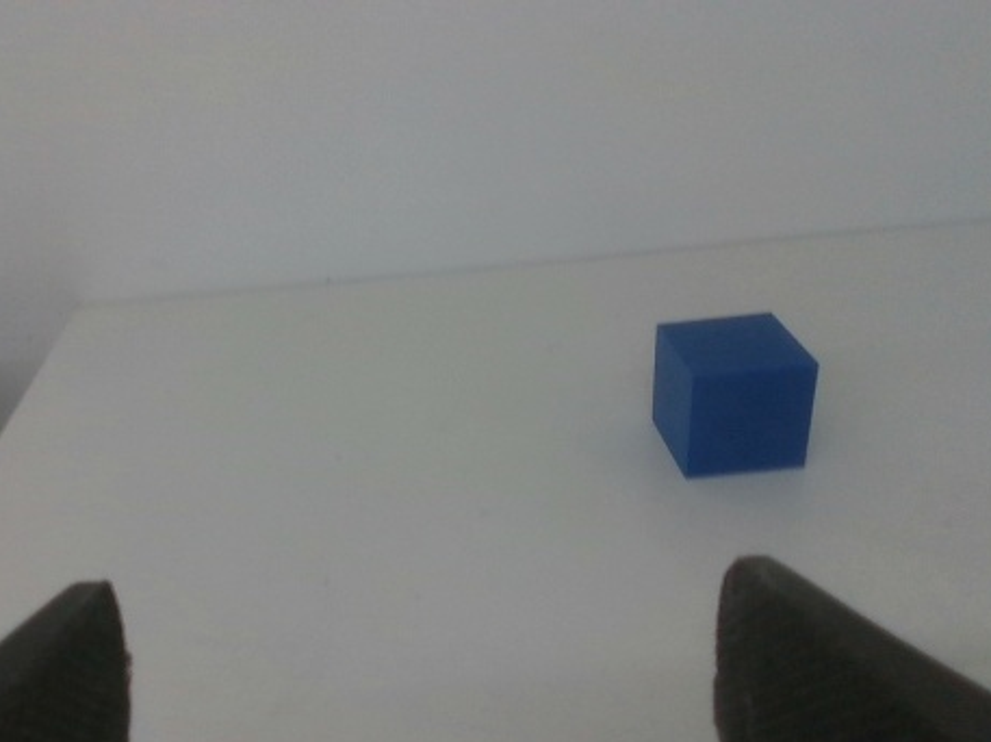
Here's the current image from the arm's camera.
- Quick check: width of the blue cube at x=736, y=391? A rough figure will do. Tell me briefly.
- Measured across, the blue cube at x=736, y=391 comes to 7 cm.
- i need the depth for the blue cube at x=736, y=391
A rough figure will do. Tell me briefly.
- The camera sees the blue cube at x=736, y=391 at a depth of 38 cm.
